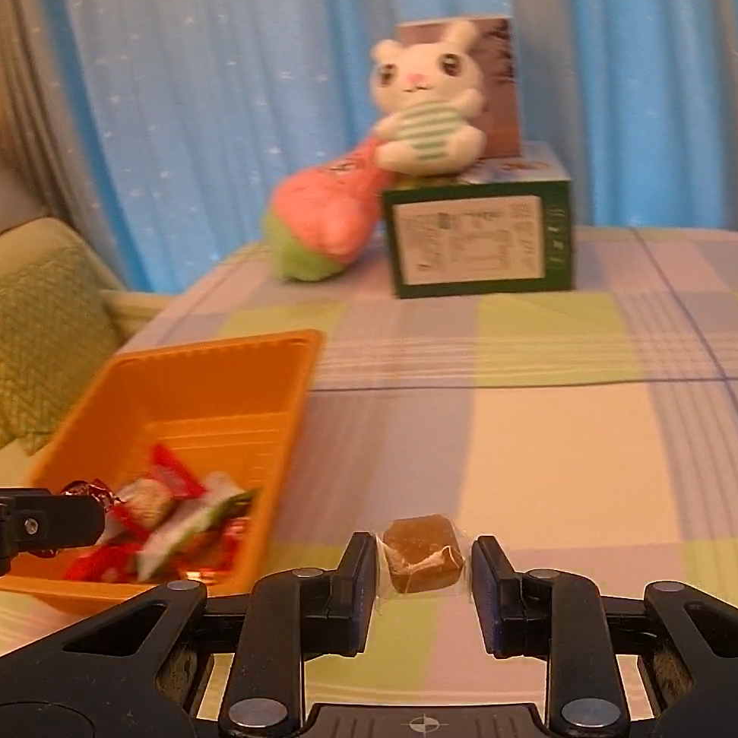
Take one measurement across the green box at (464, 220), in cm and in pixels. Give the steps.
Physical size: about 20.1 cm
Edge pixels: (384, 224), (572, 215)
Size in the image = sqrt((572 - 384)^2 + (224 - 215)^2) = 188 px
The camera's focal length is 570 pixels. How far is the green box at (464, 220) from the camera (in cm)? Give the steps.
Distance = focal length * physical size / size in the image = 570 * 20.1 / 188 = 60.9 cm
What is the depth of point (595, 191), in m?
0.826
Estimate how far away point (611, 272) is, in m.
0.643
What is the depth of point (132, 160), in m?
1.197
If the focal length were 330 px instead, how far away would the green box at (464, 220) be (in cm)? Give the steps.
Distance = focal length * physical size / size in the image = 330 * 20.1 / 188 = 35.3 cm
